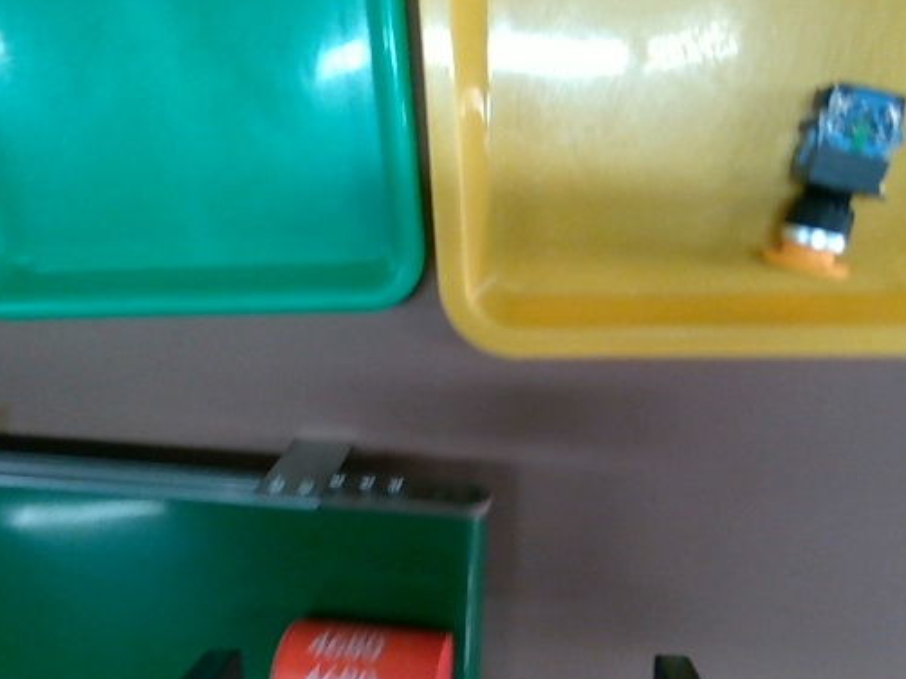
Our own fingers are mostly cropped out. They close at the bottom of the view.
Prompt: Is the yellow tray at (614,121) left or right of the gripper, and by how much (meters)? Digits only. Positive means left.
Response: -0.066

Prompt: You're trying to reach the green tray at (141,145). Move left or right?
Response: left

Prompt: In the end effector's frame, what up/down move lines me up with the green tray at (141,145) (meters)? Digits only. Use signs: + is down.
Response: -0.174

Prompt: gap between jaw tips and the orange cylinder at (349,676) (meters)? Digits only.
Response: 0.209

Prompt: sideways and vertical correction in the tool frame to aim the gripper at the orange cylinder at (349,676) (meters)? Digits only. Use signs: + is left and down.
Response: (0.064, 0.091)

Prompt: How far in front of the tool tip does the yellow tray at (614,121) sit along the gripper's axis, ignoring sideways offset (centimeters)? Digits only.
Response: 18.3

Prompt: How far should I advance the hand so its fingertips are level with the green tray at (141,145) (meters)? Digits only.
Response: 0.205

